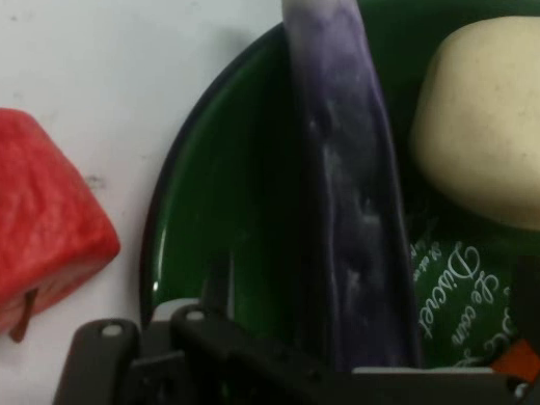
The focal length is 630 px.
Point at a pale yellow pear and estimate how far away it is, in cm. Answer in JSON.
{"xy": [517, 125], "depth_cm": 19.3}
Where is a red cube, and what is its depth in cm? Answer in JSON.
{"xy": [8, 219], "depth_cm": 18.6}
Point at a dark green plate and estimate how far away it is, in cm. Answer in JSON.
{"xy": [200, 219], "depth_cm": 22.1}
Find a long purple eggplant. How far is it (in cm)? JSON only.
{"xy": [346, 167], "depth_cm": 19.6}
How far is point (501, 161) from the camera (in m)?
0.195
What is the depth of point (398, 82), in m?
0.250
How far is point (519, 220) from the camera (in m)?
0.212
